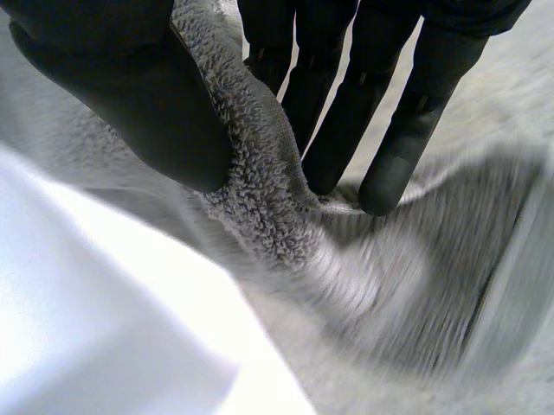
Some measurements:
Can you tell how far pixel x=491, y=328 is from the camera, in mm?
It's roughly 549 mm from the lens.
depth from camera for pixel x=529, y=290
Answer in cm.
Around 52.9 cm.
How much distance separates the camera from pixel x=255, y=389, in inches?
Roughly 21.9 in from the viewpoint.
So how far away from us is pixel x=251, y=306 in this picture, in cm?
I'd estimate 70.0 cm.
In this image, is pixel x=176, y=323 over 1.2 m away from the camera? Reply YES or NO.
NO
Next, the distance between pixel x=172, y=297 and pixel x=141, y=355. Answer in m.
approx 0.116 m
